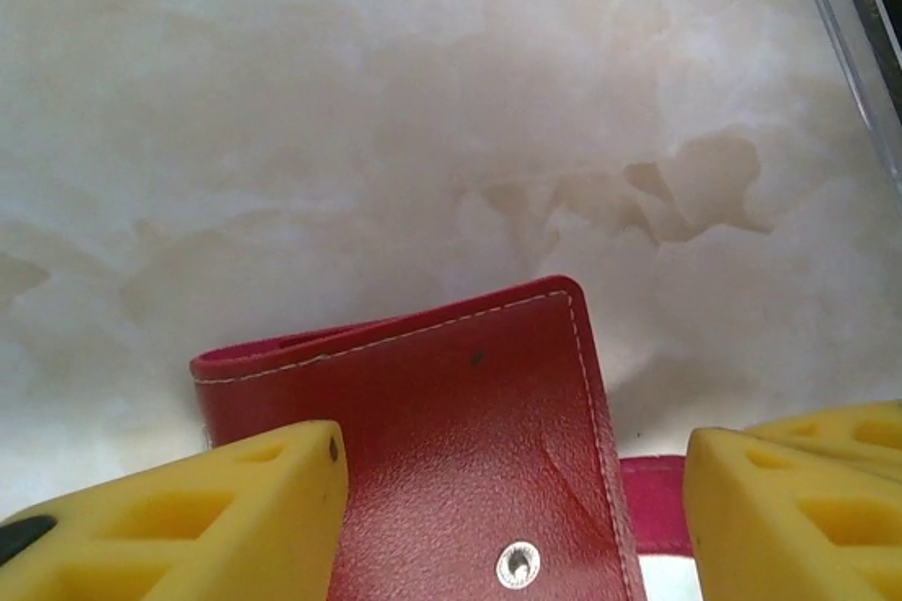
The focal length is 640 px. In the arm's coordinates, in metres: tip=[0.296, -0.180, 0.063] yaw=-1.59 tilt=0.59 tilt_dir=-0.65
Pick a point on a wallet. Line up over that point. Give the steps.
Wallet: pixel (495, 498)
Spot straight below the gripper: (460, 407)
Gap right in the picture ~ 0.007 m
Gap up in the picture ~ -0.018 m
Picture right, in the arm's axes = (cos(yaw), sin(yaw)) = (cos(-1.59), sin(-1.59)) = (-0.019, -1.000)
Picture up, in the arm's axes = (-sin(yaw), cos(yaw)) = (1.000, -0.019)
Move = gap right * picture right + gap up * picture up = 0.007 * (-0.019, -1.000) + (-0.018) * (1.000, -0.019) = (-0.018, -0.007) m
New position = tip + move = (0.296, -0.180) + (-0.018, -0.007) = (0.278, -0.187) m
Distance to move = sqrt((-0.018)**2 + (-0.007)**2) = 0.019 m
Lined up already (within 0.02 m)? 0.019 < 0.02, so yes
